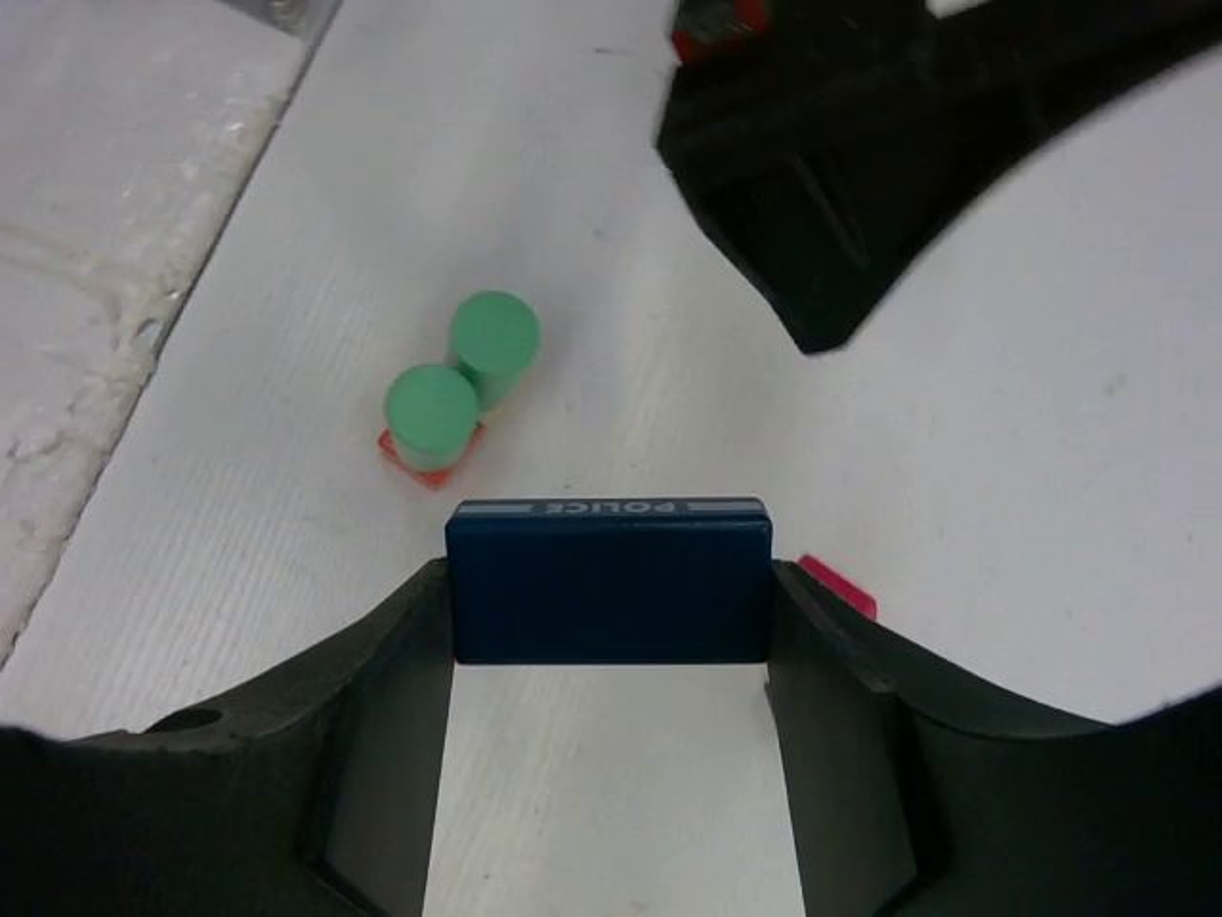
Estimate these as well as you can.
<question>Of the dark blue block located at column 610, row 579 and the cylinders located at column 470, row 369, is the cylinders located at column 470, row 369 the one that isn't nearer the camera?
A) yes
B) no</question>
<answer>A) yes</answer>
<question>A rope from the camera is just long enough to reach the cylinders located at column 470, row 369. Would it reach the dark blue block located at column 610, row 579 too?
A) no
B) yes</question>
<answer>B) yes</answer>
